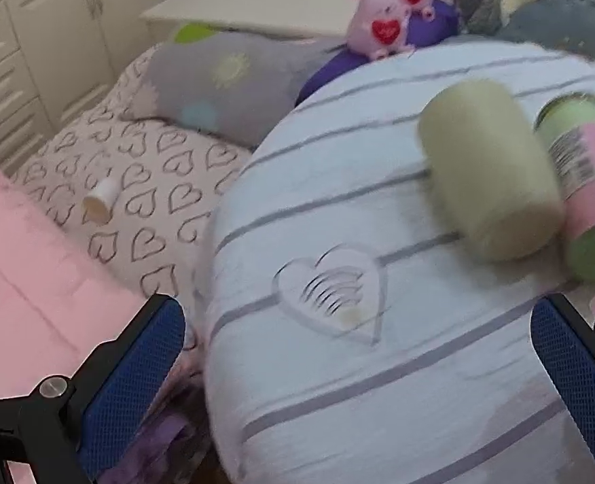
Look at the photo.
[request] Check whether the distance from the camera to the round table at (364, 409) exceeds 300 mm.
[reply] no
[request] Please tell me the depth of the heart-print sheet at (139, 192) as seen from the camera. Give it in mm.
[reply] 960
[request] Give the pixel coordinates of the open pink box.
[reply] not found
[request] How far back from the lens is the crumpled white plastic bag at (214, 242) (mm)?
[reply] crumpled white plastic bag not found
